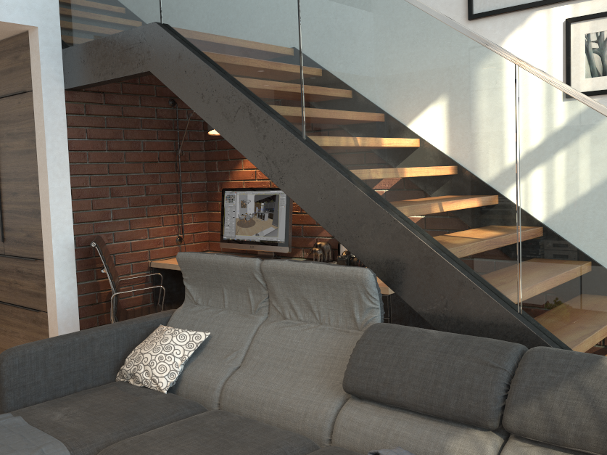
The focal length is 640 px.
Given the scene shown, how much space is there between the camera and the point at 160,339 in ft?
10.4

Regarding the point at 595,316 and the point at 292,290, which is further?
the point at 292,290

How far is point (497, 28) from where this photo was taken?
3572mm

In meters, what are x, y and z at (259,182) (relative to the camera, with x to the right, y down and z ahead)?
(-0.33, -0.34, 4.91)

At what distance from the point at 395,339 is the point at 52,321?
2860 mm

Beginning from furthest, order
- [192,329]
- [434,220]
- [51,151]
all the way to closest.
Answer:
[51,151]
[192,329]
[434,220]

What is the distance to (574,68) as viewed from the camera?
331cm

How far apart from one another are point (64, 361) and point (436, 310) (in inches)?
68.3

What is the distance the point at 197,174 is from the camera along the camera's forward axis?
17.3 feet

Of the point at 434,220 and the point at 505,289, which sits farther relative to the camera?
the point at 434,220

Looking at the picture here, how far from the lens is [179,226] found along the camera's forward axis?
515 centimetres

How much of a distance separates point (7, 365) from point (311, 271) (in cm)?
139

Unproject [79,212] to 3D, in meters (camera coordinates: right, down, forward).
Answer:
(-1.56, -0.11, 4.49)

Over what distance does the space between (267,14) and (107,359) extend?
6.14 ft

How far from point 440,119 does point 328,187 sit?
616mm

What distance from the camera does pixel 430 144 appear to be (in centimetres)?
262

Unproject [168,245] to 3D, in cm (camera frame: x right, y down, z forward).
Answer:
(-106, 14, 506)

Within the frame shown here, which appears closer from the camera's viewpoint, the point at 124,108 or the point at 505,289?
the point at 505,289

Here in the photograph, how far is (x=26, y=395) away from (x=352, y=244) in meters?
1.61

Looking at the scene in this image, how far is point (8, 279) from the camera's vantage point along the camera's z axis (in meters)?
4.82

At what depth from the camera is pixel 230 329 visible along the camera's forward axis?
124 inches

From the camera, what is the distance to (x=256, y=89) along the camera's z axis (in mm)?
3238

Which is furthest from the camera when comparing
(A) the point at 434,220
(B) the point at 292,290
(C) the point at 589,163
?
(B) the point at 292,290
